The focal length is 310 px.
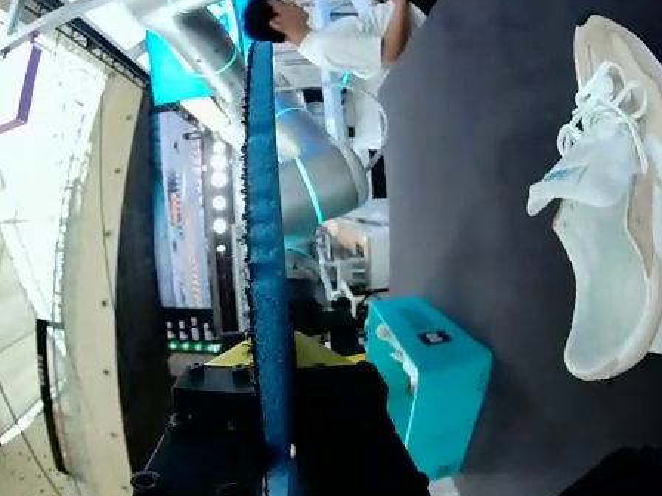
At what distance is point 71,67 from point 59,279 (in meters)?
3.584

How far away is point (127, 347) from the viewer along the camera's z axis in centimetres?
471.7

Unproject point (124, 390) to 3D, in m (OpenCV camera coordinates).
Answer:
(-3.646, 2.810, 4.452)

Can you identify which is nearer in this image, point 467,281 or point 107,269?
point 467,281

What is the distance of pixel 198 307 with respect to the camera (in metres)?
5.988

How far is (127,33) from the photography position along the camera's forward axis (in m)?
2.443

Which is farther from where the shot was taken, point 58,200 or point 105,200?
point 105,200

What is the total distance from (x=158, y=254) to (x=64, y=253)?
2.093 metres

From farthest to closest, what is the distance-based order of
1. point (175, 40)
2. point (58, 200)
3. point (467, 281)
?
point (58, 200) > point (467, 281) > point (175, 40)

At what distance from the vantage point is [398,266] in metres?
0.988

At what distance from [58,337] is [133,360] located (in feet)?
5.166

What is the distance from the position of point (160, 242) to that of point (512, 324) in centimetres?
644.0

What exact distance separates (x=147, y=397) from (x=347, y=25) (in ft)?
22.620

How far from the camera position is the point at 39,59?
111.7cm

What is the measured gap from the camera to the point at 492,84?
38.4 centimetres

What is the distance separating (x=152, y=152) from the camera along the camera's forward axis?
17.699 feet

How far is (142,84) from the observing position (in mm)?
4713

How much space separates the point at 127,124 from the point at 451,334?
623.1 cm

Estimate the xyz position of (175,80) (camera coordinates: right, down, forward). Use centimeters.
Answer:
(-80.3, -88.2, 132.6)

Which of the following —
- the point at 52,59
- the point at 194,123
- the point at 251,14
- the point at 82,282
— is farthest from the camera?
the point at 194,123

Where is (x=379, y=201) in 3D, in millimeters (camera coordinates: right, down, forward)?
(337, -316, 2140)

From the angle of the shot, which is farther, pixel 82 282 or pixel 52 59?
pixel 82 282

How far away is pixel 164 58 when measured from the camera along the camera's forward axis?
4.101ft
